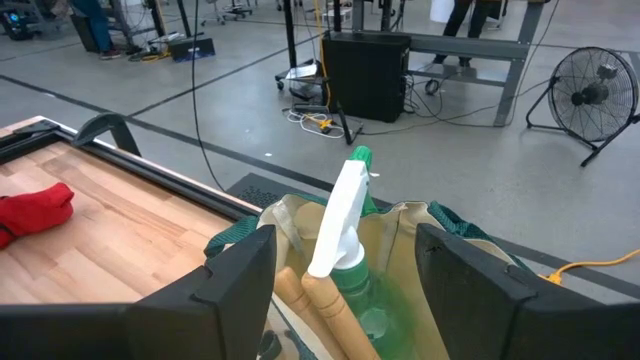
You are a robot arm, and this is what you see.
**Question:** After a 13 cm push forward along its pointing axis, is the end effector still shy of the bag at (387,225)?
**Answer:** Nope.

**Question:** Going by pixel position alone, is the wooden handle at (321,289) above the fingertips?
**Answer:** Nope.

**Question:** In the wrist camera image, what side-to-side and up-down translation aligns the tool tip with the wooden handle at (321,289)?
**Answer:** 0.9 cm left; 6.1 cm down.

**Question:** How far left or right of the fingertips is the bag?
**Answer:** 3.6 cm right.

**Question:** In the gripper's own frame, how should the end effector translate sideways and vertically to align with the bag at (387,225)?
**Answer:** 3.6 cm right; 4.6 cm down.

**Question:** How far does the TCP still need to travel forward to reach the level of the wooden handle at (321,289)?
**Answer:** Around 4.9 cm.

